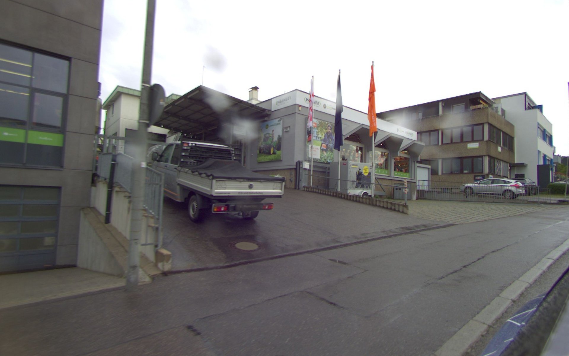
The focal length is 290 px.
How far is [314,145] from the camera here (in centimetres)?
1795

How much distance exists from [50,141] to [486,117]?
34872 mm

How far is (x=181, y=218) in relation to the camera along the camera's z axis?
734 centimetres

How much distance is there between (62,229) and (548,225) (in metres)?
15.5

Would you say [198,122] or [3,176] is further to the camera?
[198,122]

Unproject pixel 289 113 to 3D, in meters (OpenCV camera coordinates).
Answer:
(0.52, -3.53, 17.70)

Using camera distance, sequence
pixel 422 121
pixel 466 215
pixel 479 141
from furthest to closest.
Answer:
pixel 422 121
pixel 479 141
pixel 466 215

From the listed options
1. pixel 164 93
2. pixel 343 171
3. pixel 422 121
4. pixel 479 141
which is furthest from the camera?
pixel 422 121

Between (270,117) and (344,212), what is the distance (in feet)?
33.7

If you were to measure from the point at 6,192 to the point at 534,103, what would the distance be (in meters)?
50.5

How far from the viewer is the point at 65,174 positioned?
9.53 meters

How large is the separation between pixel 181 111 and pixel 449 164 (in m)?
28.1

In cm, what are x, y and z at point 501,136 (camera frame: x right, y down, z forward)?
(2414, -406, 3215)

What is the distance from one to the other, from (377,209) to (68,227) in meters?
11.0

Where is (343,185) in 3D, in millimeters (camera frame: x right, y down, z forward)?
(3626, 585, 16951)

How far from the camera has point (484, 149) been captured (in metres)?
29.5

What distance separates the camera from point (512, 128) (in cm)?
3459

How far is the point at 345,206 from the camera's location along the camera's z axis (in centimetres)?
1153

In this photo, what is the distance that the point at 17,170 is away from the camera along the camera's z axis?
346 inches

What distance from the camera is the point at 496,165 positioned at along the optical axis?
30.8m

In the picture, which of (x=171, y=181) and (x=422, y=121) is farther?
(x=422, y=121)

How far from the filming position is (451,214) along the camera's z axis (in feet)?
40.5

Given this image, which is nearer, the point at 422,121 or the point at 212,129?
the point at 212,129
